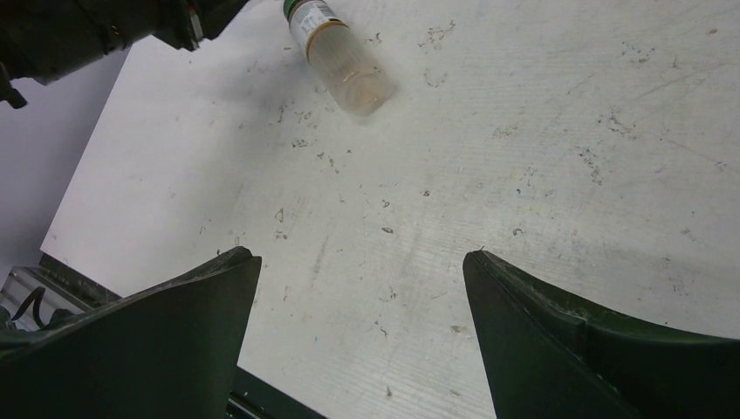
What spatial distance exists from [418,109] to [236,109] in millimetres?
245

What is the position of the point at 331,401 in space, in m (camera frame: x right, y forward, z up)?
(-0.029, 0.299, -0.153)

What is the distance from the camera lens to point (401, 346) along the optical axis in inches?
11.27

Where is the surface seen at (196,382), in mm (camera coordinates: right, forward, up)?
(-44, 97, -45)

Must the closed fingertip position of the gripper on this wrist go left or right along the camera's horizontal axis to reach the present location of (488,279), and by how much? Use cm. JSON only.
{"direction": "right", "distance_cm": 4.2}

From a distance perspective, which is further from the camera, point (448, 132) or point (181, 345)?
point (448, 132)

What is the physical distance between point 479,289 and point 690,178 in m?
0.20

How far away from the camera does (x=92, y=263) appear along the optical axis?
0.52 m

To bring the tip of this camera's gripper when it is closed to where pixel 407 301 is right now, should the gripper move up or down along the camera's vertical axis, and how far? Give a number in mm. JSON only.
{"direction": "down", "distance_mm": 54}

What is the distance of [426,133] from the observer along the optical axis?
0.33m

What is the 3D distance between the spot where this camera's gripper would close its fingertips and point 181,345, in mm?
75

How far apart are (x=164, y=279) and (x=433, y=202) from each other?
329 mm

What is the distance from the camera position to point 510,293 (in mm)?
102

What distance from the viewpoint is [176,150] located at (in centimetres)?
50.4

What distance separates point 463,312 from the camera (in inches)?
10.74

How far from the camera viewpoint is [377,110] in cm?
36.5

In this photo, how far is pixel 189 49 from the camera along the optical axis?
34.1cm

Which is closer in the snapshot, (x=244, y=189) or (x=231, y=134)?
(x=244, y=189)

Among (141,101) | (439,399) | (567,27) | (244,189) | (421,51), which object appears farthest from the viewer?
(141,101)

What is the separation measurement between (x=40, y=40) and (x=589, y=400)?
1.183 feet

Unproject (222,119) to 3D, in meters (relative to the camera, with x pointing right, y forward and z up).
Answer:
(-0.183, 0.477, 0.113)

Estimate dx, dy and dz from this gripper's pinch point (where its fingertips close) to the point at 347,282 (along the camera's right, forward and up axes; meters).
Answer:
(-0.014, 0.175, -0.044)

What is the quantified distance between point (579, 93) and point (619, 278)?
137 mm

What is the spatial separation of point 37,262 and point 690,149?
2.859 feet

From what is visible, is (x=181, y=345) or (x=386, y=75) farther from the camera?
(x=386, y=75)

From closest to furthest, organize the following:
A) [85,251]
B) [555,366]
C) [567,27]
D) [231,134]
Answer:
1. [555,366]
2. [567,27]
3. [231,134]
4. [85,251]

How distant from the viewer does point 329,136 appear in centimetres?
38.3
